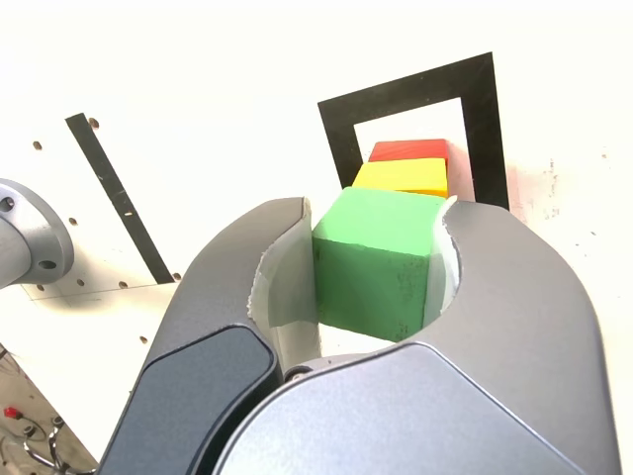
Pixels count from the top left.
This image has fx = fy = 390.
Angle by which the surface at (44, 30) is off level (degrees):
0°
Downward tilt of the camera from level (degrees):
58°
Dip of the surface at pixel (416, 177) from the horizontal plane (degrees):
88°
